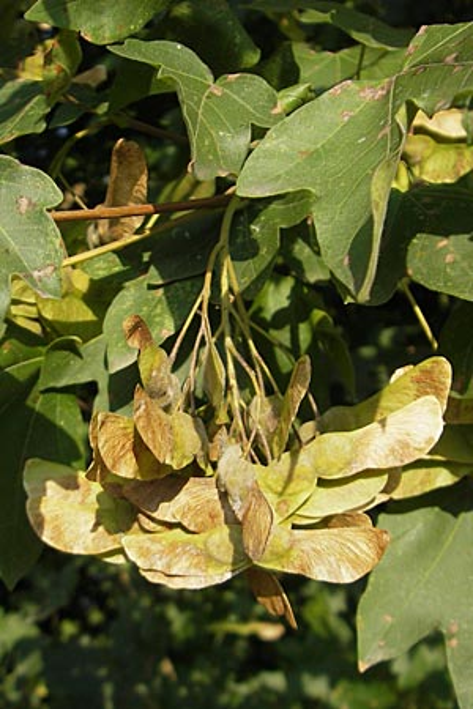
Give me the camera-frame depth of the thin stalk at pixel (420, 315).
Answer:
Roughly 39.5 cm.
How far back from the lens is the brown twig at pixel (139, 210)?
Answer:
Roughly 35.7 cm.
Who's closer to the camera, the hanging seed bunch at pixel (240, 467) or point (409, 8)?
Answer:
The hanging seed bunch at pixel (240, 467).
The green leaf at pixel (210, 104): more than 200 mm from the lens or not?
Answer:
Yes.
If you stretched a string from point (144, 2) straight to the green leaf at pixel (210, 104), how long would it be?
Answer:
Roughly 3.5 cm.
